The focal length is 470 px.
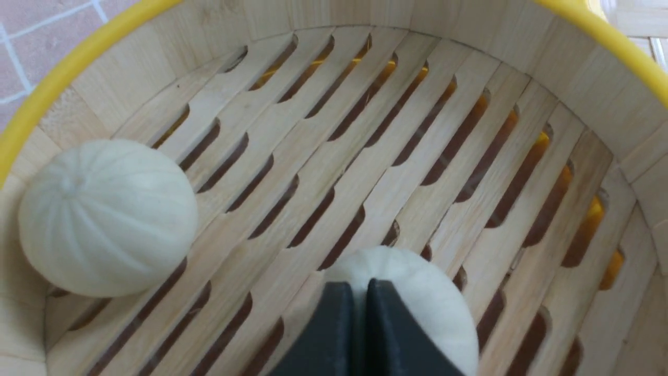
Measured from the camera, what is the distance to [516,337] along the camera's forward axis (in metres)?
0.16

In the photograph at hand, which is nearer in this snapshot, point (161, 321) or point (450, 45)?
point (161, 321)

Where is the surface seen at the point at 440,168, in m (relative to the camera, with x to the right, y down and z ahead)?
(0.042, -0.010, 0.194)

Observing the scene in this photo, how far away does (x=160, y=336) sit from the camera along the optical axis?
0.526 ft

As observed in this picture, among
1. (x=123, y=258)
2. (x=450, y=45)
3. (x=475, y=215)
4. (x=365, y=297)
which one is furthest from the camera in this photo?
(x=450, y=45)

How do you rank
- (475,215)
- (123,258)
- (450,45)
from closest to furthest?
(123,258) < (475,215) < (450,45)

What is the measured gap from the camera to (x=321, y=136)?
0.644 ft

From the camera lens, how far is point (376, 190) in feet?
0.61

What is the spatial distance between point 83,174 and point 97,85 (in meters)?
0.05

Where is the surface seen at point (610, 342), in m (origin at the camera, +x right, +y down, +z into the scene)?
(0.091, 0.050, 0.158)

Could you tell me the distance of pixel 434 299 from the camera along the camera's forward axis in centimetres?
12.8

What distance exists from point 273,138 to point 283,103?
0.02 meters

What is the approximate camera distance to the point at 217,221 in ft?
0.59

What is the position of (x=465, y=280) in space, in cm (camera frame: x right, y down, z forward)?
(4.6, 3.1, 17.1)

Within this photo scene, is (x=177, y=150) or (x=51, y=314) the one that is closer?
(x=51, y=314)

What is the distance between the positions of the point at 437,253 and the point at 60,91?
142 millimetres

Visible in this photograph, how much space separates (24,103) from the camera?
6.01 inches

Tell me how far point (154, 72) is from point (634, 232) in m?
0.20

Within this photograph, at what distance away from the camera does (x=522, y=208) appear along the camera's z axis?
7.16 inches

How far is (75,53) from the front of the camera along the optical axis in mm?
161

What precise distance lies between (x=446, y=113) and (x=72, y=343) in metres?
0.16

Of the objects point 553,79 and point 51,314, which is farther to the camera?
point 553,79

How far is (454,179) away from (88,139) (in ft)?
0.46
